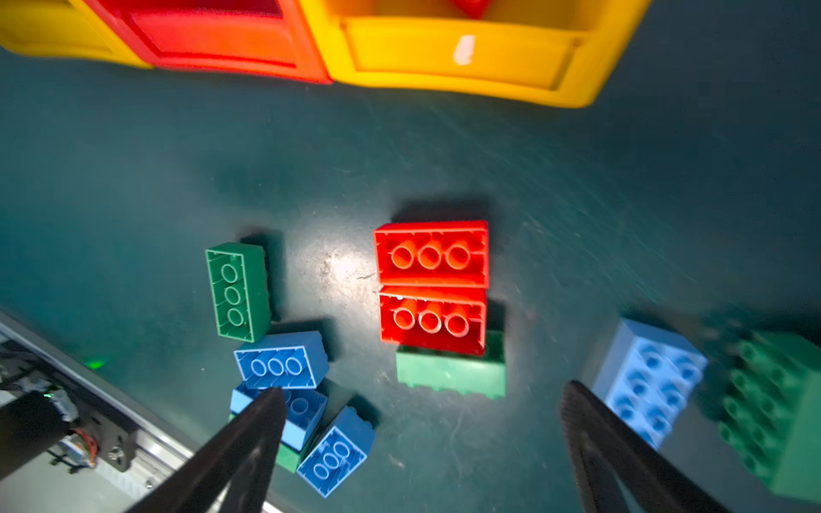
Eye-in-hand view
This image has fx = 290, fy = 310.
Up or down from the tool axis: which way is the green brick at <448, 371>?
Move the gripper down.
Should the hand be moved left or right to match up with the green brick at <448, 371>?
right
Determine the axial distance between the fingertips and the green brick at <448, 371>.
0.06 m ahead.
